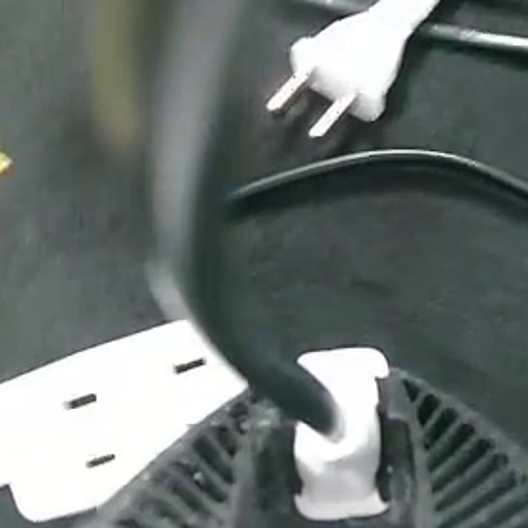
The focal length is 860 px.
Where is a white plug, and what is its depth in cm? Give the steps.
Location: (345, 472)
Opposite edges: (294, 433), (381, 434)
Size in pixels = √((381 - 294)² + (434 - 433)²) = 87 px
Physical size ≈ 1.2 cm
Distance = focal length · physical size / size in pixels = 860 · 1.2 / 87 = 11.9 cm
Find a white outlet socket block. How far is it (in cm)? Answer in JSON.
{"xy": [99, 421], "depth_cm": 16.8}
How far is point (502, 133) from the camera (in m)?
0.208
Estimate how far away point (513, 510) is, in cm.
9.8
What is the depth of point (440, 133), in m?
0.208
